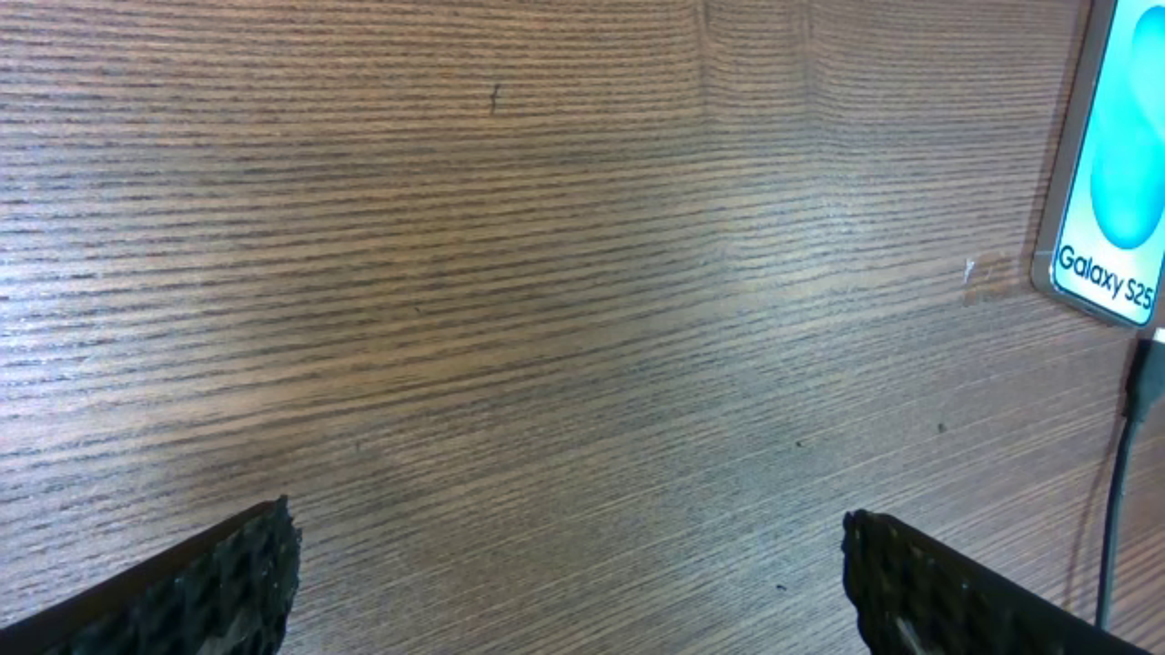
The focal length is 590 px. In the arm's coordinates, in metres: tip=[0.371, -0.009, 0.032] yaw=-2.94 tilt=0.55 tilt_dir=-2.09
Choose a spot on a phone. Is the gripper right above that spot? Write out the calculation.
Phone: pixel (1114, 173)
Going straight down, the gripper lands at: (502, 462)
Error right in the image ≈ 0.234 m
Error up in the image ≈ 0.088 m
Image right, in the arm's axes = (cos(yaw), sin(yaw)) = (cos(-2.94), sin(-2.94)) = (-0.980, -0.200)
Image up, in the arm's axes = (-sin(yaw), cos(yaw)) = (0.200, -0.980)
Move = error right * image right + error up * image up = 0.234 * (-0.980, -0.200) + 0.088 * (0.200, -0.980) = (-0.212, -0.133) m
Target = tip + move = (0.371, -0.009) + (-0.212, -0.133) = (0.159, -0.142) m
Distance to move = sqrt((-0.212)^2 + (-0.133)^2) = 0.250 m
Lined up (within 0.02 m)? 0.250 >= 0.02, so no
